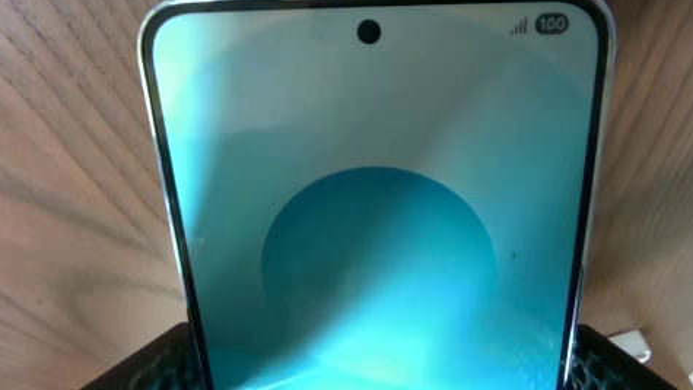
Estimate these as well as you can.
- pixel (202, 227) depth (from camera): 8.3 cm
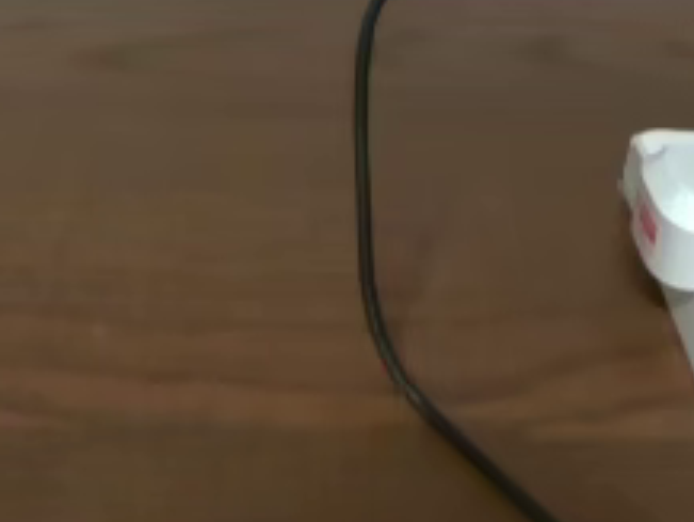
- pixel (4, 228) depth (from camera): 41.9 cm
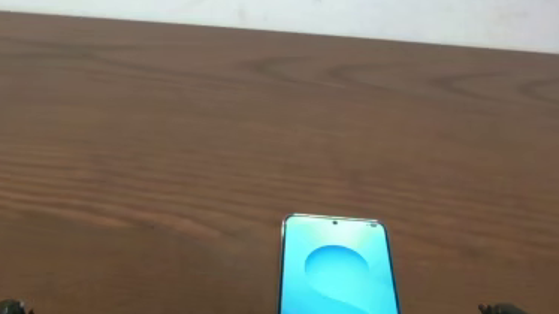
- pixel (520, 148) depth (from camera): 44.0 cm
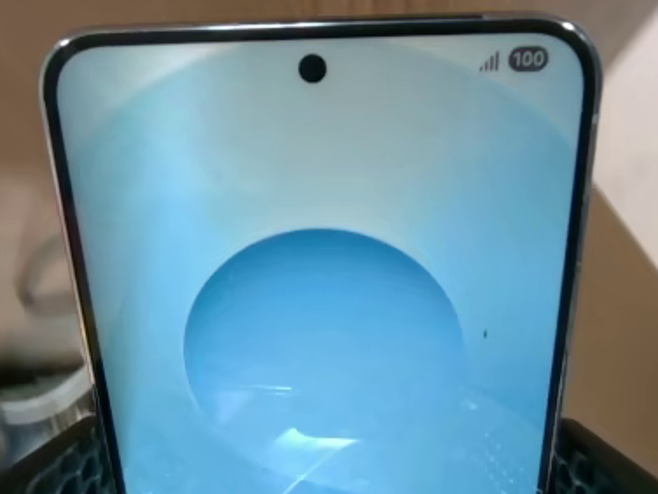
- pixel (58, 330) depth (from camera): 50.0 cm
